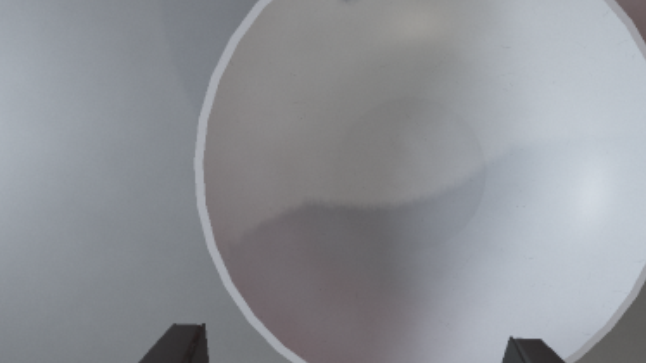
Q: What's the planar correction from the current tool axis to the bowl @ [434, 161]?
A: That's 4 centimetres to the right and 0 centimetres up.
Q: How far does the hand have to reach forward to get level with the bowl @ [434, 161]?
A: About 11 centimetres, forward only.
